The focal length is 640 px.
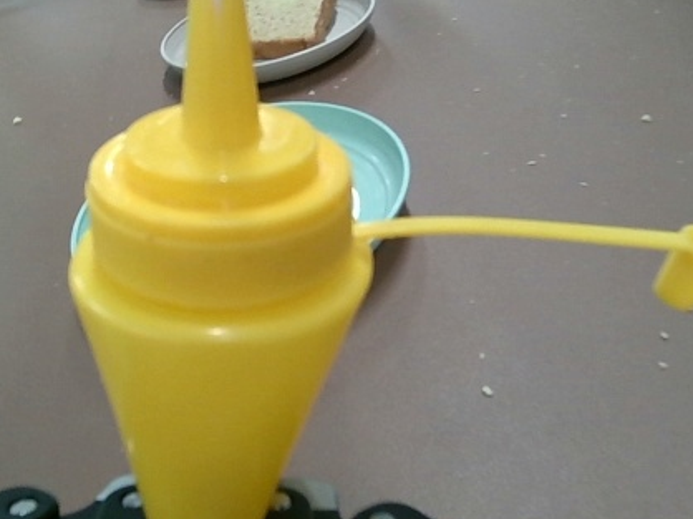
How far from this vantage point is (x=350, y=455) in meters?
0.259

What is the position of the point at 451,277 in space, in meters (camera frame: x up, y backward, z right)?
(-0.009, -0.324, 0.051)

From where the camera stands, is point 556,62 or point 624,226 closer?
point 624,226

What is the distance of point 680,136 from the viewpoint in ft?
1.245

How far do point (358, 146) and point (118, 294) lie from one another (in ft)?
1.099

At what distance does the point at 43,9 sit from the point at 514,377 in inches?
33.01

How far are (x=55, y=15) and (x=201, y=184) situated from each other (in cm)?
87.1

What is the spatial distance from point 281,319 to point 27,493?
66 millimetres

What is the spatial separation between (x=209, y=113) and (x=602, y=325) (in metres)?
0.249

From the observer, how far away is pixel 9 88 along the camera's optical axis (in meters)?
0.628

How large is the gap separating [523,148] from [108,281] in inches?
13.89

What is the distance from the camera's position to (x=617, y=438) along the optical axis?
249mm

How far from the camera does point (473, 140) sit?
41.2cm

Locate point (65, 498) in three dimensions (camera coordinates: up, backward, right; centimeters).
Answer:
(-10.0, -26.2, -11.7)

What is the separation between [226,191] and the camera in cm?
7.7

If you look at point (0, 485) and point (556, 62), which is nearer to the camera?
point (0, 485)

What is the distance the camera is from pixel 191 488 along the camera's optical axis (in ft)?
0.304

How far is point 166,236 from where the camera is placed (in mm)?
75

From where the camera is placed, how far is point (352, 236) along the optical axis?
0.298 ft

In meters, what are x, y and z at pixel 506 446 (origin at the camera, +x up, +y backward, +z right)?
(-0.070, -0.253, 0.060)

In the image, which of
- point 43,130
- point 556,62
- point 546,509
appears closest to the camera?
point 546,509

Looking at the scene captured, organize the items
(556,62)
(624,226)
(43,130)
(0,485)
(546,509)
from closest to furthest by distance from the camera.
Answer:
(546,509) → (0,485) → (624,226) → (556,62) → (43,130)

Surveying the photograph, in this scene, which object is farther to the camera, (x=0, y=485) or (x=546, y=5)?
(x=546, y=5)
